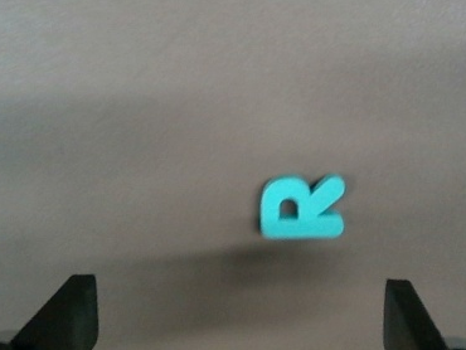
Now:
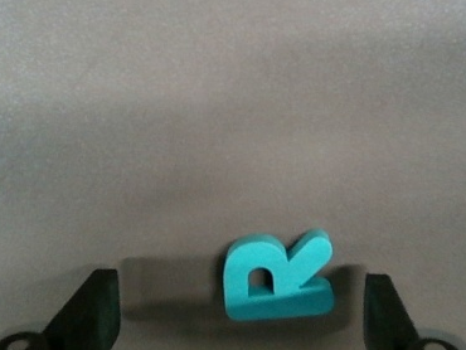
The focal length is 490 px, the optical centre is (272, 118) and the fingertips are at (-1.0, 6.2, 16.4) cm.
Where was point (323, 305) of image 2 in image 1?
[335, 230]
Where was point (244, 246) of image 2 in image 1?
[278, 182]
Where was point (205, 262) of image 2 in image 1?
[247, 193]
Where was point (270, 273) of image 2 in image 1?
[296, 204]
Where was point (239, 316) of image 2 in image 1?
[271, 235]
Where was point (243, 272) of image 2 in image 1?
[276, 202]
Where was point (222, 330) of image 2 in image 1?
[253, 250]
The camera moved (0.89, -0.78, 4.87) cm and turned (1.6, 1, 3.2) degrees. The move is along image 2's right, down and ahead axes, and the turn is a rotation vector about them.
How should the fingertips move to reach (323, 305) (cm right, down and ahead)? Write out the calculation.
Match in image 1: (335, 230)
Lens distortion: small
With the camera's turn undone = (335, 230) rotated by (-1.6, -1, -3.2) degrees = (333, 241)
Shift in y = 241 - 305 = -64 px
Pixels from centre = 241 - 118 = 123 px
Depth = (focal length × move down - pixels from centre × move ahead) / shift = (490 × (-0.78) - 123 × 4.87) / (-64) = (-382.2 - 599.01) / (-64) = -981.21 / (-64) = 15.3 cm
Right of the camera = (x - centre x) × depth / focal length = (323 - 272) × 15.3 / 490 = 1.6 cm
Down from the camera = (y - centre y) × depth / focal length = (305 - 118) × 15.3 / 490 = 5.8 cm
From the fingertips = (right, down, depth) - fingertips = (1.6, 5.8, 15.3) - (-1.0, 6.2, 16.4) = (2.6, -0.4, -1.1) cm
Between the fingers? maybe
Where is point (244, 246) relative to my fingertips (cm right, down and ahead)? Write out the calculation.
Match in image 1: (278, 182)
Lens distortion: small
With the camera's turn undone = (278, 182) rotated by (-1.6, -1, -3.2) degrees = (273, 196)
Shift in y = 196 - 246 = -50 px
Pixels from centre = 196 - 118 = 78 px
Depth = (focal length × move down - pixels from centre × move ahead) / shift = (490 × (-0.78) - 78 × 4.87) / (-50) = (-382.2 - 379.86) / (-50) = -762.06 / (-50) = 15.2 cm
Right of the camera = (x - centre x) × depth / focal length = (244 - 272) × 15.2 / 490 = -0.9 cm
Down from the camera = (y - centre y) × depth / focal length = (246 - 118) × 15.2 / 490 = 4.0 cm
From the fingertips = (right, down, depth) - fingertips = (-0.9, 4.0, 15.2) - (-1.0, 6.2, 16.4) = (0.1, -2.2, -1.2) cm
Between the fingers? no
